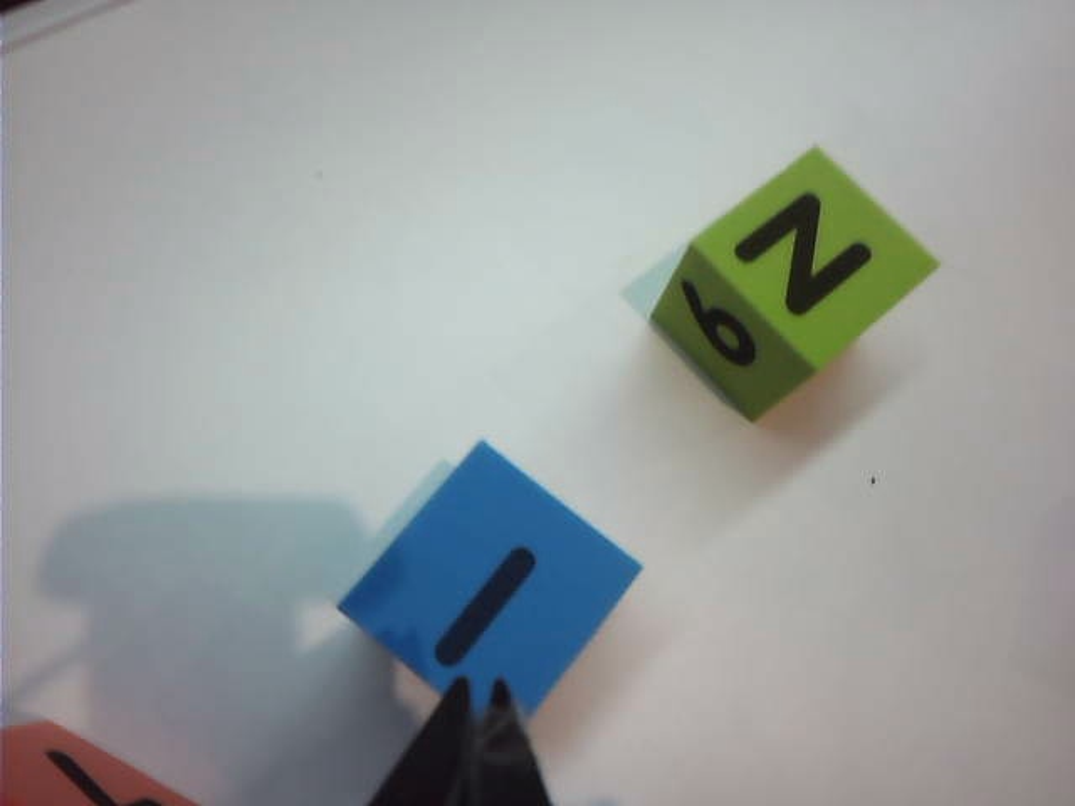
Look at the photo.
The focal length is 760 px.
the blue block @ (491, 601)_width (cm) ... 5
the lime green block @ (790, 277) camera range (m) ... 0.20
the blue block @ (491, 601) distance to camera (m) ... 0.17
